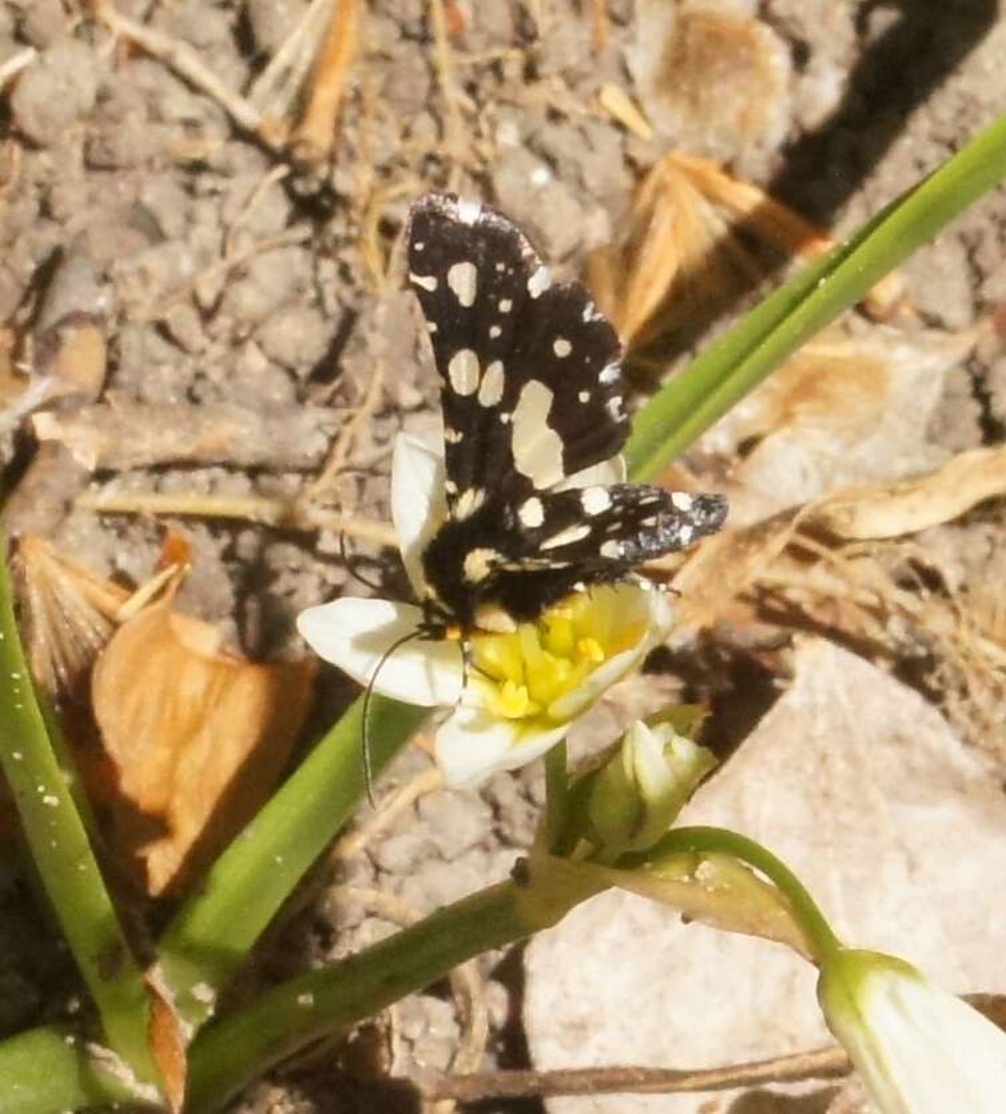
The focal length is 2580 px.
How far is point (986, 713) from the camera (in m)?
0.163
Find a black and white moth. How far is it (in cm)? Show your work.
Position in the image: (524, 429)
Edge pixels: (468, 201), (560, 597)
Size in the image = sqrt((560 - 468)**2 + (597 - 201)**2) = 407 px
Actual size ~ 1.9 cm
Distance = focal length * actual size / size in the image = 2580 * 1.9 / 407 = 12.0 cm
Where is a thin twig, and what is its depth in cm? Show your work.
Position in the image: (632, 1078)
Edge pixels: (420, 1090), (849, 1066)
Size in the image = sqrt((849 - 420)**2 + (1090 - 1066)**2) = 430 px
Actual size ~ 2.3 cm
Distance = focal length * actual size / size in the image = 2580 * 2.3 / 430 = 13.8 cm
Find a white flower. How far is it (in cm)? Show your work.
Position in the image: (501, 665)
Edge pixels: (309, 609), (608, 687)
Size in the image = sqrt((608 - 309)**2 + (687 - 609)**2) = 309 px
Actual size ~ 1.5 cm
Distance = focal length * actual size / size in the image = 2580 * 1.5 / 309 = 12.5 cm
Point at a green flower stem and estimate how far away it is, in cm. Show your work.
Position in the image: (275, 856)
Edge pixels: (171, 993), (393, 701)
Size in the image = sqrt((393 - 171)**2 + (993 - 701)**2) = 367 px
Actual size ~ 1.9 cm
Distance = focal length * actual size / size in the image = 2580 * 1.9 / 367 = 13.4 cm
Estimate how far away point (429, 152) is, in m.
0.174
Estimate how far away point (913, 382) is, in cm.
17.2
